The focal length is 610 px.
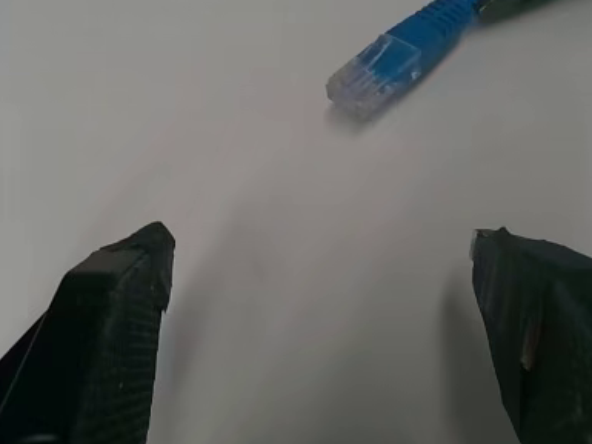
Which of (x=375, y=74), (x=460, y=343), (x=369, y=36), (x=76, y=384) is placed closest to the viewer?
(x=76, y=384)

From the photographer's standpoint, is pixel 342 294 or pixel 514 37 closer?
pixel 342 294

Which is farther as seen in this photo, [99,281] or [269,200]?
[269,200]

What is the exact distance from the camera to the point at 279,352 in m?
0.124

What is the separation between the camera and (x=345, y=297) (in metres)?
0.127

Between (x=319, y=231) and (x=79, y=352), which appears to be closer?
(x=79, y=352)

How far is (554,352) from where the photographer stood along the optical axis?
0.247 ft

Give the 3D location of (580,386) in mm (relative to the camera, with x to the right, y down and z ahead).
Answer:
(32, 18, 70)

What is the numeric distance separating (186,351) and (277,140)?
0.056 metres

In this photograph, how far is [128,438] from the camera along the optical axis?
0.077 meters

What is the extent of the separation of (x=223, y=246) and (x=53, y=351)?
7.4 cm

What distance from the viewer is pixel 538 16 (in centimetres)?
15.4

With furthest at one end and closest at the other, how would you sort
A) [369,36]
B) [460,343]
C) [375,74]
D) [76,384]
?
[369,36]
[375,74]
[460,343]
[76,384]

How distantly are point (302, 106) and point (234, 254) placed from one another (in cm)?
4.4

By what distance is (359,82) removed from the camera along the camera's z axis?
14.1 centimetres

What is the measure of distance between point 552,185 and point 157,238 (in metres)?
0.084

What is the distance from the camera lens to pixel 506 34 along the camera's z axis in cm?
15.4

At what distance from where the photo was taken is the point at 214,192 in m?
0.147

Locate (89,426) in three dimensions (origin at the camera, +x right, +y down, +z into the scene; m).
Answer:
(-0.022, 0.021, 0.063)

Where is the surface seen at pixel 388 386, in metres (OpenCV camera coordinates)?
(0.017, 0.031, 0.116)

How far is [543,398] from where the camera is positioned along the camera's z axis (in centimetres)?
7.9

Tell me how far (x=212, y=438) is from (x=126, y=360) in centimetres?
4.7

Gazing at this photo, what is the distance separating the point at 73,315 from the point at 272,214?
7.4 centimetres
